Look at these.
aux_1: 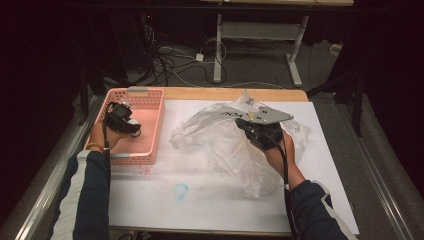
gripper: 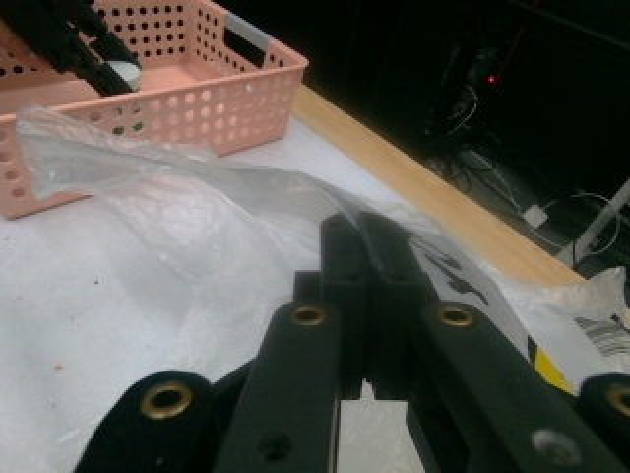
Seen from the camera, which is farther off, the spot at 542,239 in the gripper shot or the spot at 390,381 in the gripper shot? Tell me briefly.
That would be the spot at 542,239 in the gripper shot.
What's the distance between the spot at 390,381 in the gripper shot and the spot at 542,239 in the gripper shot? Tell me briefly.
I'd say 1.67 m.
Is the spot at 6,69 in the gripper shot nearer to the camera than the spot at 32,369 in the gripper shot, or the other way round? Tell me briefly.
That would be the spot at 32,369 in the gripper shot.
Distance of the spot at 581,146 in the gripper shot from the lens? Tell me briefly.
I'd estimate 1.50 m.
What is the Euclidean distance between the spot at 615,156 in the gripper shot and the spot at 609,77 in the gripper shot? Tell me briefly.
roughly 0.26 m
